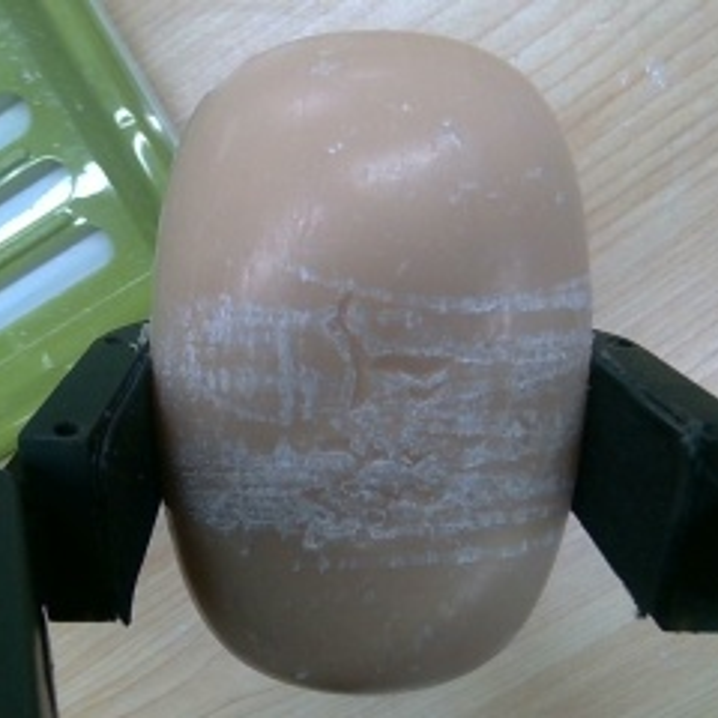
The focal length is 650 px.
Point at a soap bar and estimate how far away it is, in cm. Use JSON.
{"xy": [375, 336], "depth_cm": 6.5}
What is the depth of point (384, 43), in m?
0.070
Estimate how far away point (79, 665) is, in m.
0.188
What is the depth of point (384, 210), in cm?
6.3
